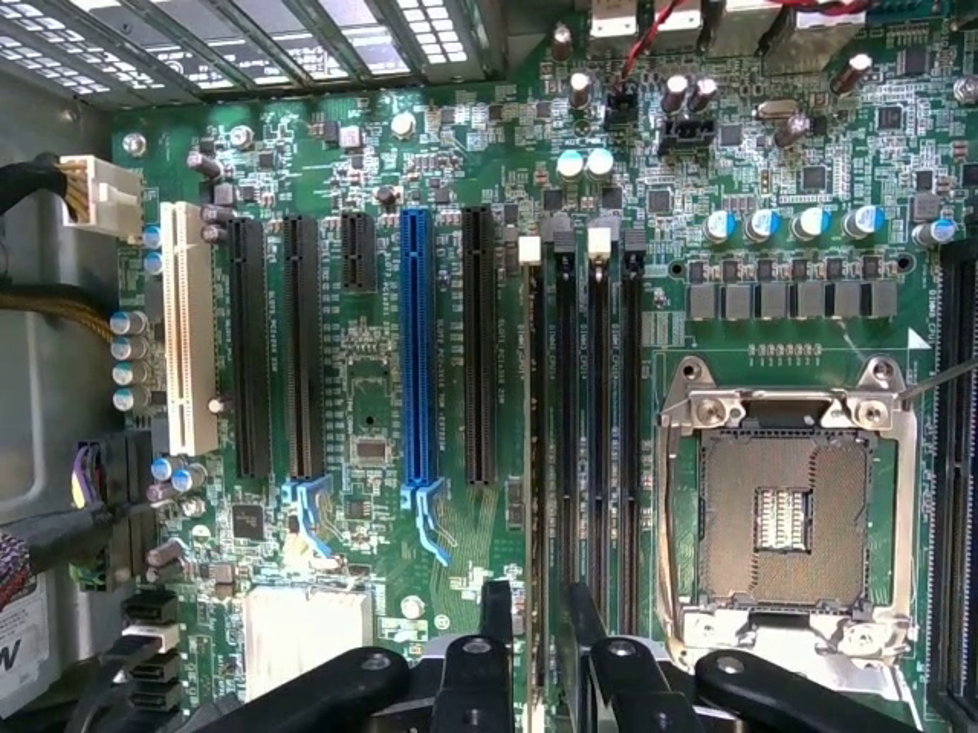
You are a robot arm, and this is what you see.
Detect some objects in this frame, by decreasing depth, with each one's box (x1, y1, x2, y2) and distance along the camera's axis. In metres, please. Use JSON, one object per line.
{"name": "black cable connector", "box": [66, 634, 162, 733], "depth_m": 0.211}
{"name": "black expansion slot", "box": [229, 218, 270, 478], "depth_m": 0.207}
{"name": "black expansion slot", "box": [283, 215, 325, 480], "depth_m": 0.202}
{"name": "white expansion slot", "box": [160, 202, 219, 455], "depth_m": 0.201}
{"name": "white power connector", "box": [60, 156, 144, 240], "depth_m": 0.201}
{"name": "blue expansion slot", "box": [400, 209, 448, 565], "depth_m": 0.198}
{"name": "green motherboard", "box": [115, 20, 978, 730], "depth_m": 0.198}
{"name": "black expansion slot", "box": [341, 212, 377, 292], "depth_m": 0.196}
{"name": "black expansion slot", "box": [529, 266, 550, 689], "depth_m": 0.195}
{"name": "black expansion slot", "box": [555, 253, 579, 588], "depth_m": 0.194}
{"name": "black expansion slot", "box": [587, 261, 611, 617], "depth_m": 0.193}
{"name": "black expansion slot", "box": [617, 252, 643, 635], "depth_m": 0.193}
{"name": "black expansion slot", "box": [461, 206, 498, 486], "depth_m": 0.192}
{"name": "black expansion slot", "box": [928, 238, 978, 731], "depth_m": 0.183}

